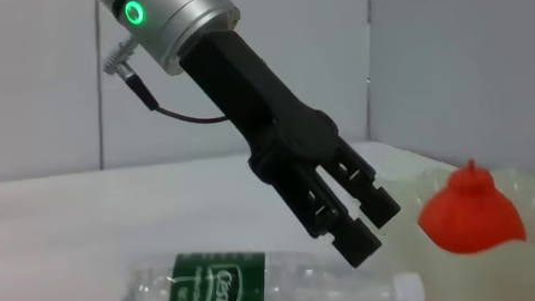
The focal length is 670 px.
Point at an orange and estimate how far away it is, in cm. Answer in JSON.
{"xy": [473, 213], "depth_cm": 51.4}
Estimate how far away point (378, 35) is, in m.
1.03
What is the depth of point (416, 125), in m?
0.97
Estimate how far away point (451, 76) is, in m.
0.90
